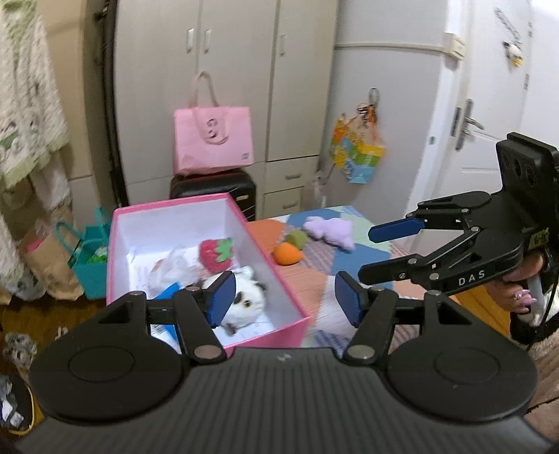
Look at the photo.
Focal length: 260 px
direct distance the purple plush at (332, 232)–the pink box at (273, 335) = 323 millimetres.
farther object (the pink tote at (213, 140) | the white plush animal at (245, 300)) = The pink tote.
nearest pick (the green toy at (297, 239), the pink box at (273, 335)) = The pink box.
